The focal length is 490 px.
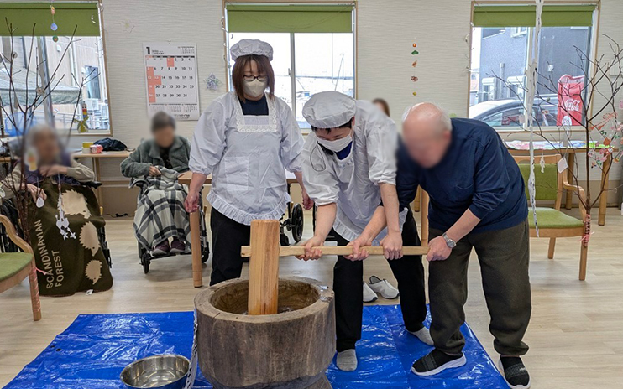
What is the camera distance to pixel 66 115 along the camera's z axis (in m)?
0.39

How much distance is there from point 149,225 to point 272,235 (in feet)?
6.07

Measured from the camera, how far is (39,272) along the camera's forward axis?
2919 mm

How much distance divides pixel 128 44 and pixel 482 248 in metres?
1.38

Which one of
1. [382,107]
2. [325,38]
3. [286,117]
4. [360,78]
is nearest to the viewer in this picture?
[382,107]

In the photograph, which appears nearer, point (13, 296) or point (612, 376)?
point (612, 376)

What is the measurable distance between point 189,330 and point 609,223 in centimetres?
395

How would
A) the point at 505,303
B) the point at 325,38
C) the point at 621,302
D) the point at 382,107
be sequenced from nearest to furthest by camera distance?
1. the point at 382,107
2. the point at 325,38
3. the point at 505,303
4. the point at 621,302

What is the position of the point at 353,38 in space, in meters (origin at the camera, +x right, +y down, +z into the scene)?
(0.42, -1.56, 4.90)

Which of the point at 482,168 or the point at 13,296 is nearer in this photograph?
the point at 482,168

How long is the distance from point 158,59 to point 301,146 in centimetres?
160

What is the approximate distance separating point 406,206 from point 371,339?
713 millimetres

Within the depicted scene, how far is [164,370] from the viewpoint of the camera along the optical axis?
195 centimetres

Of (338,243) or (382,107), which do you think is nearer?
(382,107)

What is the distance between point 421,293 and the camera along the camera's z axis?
2185 millimetres

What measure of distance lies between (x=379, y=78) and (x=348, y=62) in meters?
3.64

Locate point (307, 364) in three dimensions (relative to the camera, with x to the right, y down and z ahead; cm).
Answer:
(-1, 54, 155)

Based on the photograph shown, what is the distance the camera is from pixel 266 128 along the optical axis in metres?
2.11

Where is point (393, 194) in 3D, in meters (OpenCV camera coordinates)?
(0.29, 0.00, 1.73)

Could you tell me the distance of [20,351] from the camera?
222 centimetres

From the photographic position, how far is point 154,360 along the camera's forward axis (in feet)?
6.42

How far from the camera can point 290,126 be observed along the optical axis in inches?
87.1

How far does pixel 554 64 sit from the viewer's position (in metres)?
4.99
